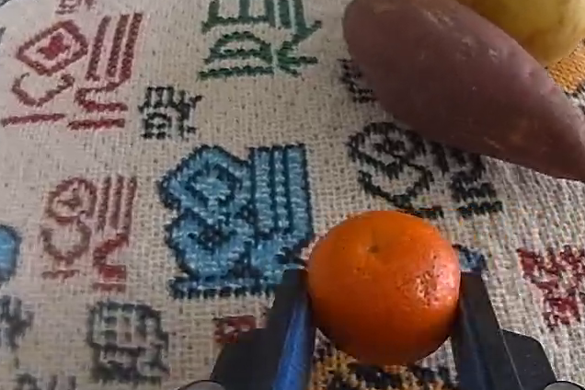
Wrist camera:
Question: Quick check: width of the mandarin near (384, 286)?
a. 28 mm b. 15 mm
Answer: a

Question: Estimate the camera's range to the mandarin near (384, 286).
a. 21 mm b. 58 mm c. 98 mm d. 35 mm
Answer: c

